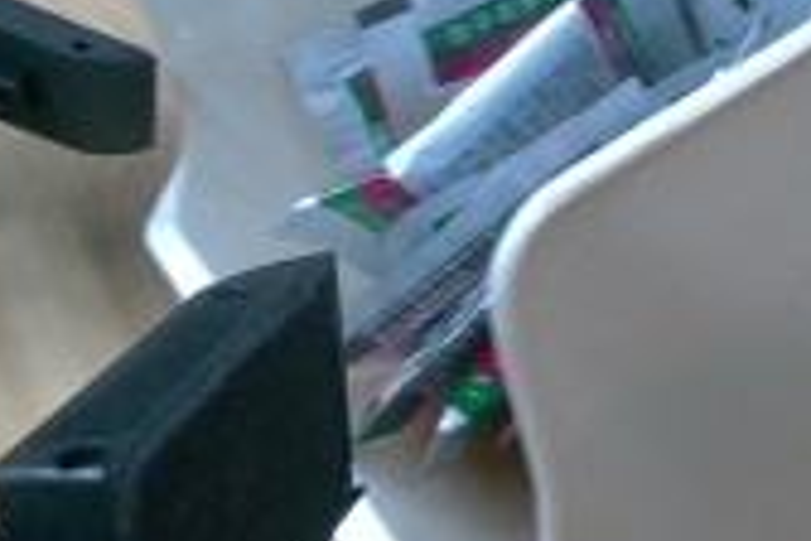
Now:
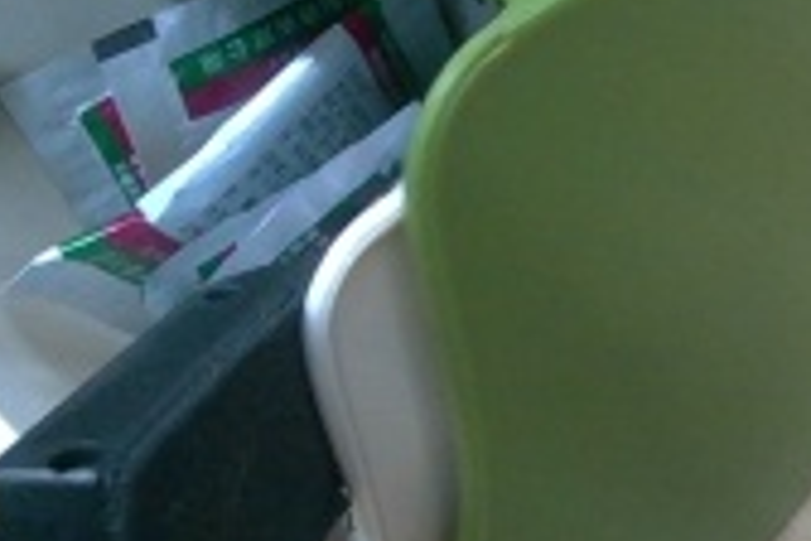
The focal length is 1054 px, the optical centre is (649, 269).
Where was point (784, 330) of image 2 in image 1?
out of view
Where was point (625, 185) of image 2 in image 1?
out of view
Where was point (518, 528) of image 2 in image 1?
out of view
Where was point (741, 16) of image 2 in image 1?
out of view
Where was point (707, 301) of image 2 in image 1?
out of view
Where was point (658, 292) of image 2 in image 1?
out of view
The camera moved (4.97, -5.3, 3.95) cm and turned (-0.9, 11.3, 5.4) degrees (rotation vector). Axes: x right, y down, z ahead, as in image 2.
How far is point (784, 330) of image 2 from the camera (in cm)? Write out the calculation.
Match in image 1: out of view, so can't triangulate
Depth by eye ≈ 15.6 cm
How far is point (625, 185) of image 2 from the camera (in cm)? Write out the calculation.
Match in image 1: out of view, so can't triangulate
Depth by eye ≈ 10.8 cm
